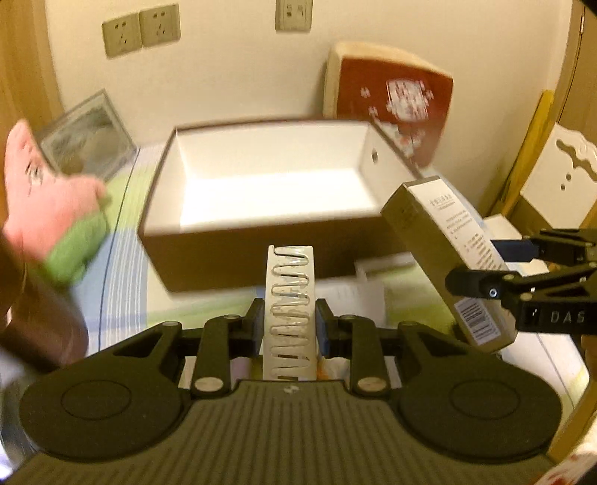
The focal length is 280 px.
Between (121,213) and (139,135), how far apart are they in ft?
0.821

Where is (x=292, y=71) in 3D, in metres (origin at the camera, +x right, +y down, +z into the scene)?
(0.004, -0.399, 0.588)

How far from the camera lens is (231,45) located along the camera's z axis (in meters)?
0.500

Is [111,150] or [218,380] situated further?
[111,150]

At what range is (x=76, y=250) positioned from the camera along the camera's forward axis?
297 millimetres

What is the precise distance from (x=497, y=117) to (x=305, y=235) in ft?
4.020

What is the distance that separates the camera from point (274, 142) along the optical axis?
45.8 centimetres

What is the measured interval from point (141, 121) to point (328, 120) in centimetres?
43.3

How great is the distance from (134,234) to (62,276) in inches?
5.53

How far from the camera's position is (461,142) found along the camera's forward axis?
3.123 feet

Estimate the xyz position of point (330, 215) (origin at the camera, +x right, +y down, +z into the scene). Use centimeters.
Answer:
(3.8, -2.0, 26.4)

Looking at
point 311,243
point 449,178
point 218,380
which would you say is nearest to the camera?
point 218,380

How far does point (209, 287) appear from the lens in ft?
1.060

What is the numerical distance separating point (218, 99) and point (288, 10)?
0.273 metres

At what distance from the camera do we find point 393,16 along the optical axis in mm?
526

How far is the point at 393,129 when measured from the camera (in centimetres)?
49.4

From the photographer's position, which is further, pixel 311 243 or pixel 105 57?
pixel 105 57

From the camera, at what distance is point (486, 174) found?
1.179 metres

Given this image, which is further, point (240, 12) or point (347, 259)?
point (240, 12)

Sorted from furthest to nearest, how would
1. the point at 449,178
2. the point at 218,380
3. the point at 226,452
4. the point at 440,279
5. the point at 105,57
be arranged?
1. the point at 449,178
2. the point at 105,57
3. the point at 440,279
4. the point at 218,380
5. the point at 226,452

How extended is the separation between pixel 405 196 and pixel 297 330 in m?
0.123

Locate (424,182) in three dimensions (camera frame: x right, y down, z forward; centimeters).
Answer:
(10.3, -4.2, 19.4)

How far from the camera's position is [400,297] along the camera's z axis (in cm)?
33.8
